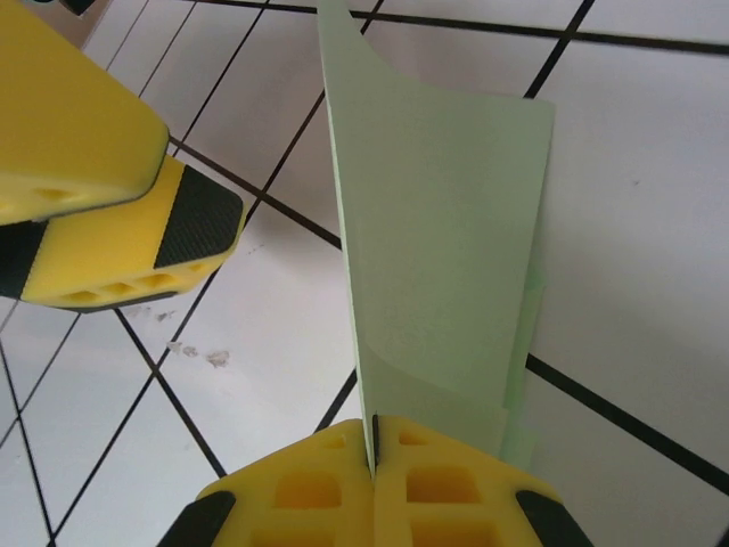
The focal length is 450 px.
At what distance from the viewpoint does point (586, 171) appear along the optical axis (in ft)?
0.435

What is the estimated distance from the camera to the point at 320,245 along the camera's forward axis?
0.184m

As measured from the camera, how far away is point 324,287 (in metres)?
0.176

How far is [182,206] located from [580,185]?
0.113 metres

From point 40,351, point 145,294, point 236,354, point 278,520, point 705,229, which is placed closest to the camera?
point 278,520

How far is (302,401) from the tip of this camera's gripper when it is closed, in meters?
0.076

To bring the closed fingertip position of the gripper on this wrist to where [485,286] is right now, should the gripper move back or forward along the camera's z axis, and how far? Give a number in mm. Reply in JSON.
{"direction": "forward", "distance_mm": 41}

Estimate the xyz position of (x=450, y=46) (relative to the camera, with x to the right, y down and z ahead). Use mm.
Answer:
(34, -93, 178)

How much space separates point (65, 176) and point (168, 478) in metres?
0.163

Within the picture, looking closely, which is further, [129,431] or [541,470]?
[129,431]

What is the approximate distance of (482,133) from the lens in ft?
0.502

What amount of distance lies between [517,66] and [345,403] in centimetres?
13.2

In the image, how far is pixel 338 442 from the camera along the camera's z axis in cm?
8.0

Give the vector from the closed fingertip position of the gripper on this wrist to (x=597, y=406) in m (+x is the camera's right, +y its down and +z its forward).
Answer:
(0.057, -0.002, 0.020)

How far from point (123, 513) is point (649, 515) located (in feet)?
0.674

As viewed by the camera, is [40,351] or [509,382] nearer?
[509,382]

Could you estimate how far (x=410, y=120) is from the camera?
16.5 cm

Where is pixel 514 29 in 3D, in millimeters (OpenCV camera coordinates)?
(55, -91, 164)

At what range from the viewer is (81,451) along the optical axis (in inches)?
9.21

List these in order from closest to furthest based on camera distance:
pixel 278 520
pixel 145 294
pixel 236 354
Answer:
pixel 278 520 → pixel 145 294 → pixel 236 354

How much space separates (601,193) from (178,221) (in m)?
0.118

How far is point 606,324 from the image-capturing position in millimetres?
117

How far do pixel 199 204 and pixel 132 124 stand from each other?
4.2 cm

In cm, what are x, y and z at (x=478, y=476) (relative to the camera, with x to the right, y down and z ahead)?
(1.7, 3.0, 6.7)

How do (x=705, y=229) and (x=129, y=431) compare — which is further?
(x=129, y=431)

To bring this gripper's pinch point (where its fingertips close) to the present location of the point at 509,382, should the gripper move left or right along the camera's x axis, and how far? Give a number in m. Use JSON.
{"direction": "right", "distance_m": 0.039}

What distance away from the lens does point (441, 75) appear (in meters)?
0.175
